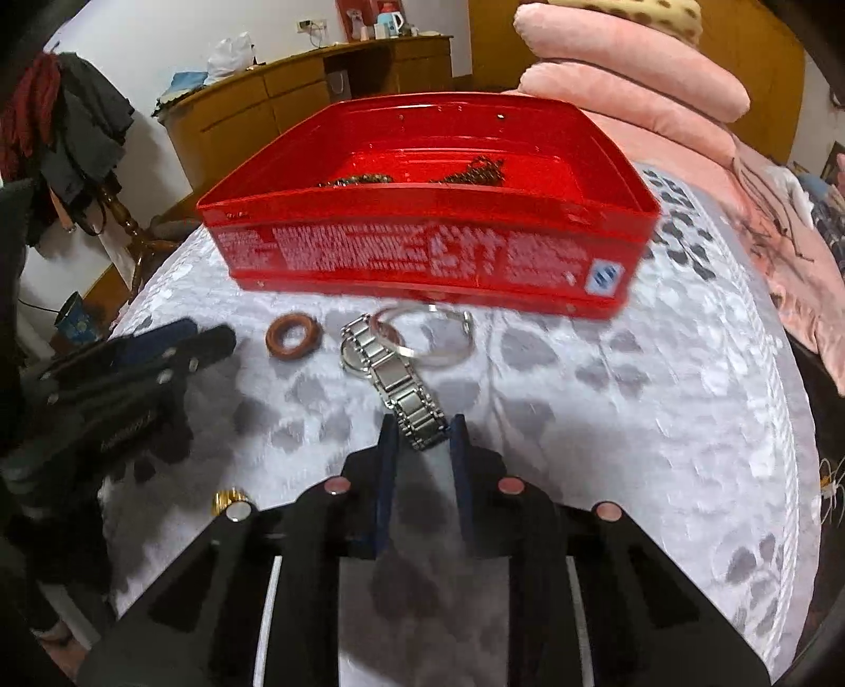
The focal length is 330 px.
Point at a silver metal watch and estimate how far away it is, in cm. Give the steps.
Position in the image: (394, 378)
Edges: (380, 395), (412, 367)
Size in the image = √((412 − 380)² + (395 − 367)²) = 43 px
Physical size ≈ 1.8 cm
Depth = focal length × physical size / size in the image = 330 × 1.8 / 43 = 13.8 cm
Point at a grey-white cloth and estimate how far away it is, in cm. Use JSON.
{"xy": [673, 411], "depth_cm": 12.1}
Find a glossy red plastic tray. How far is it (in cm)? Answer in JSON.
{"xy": [555, 239], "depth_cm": 12.4}
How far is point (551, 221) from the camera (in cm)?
11.8
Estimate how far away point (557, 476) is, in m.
0.114
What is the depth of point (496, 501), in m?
0.071
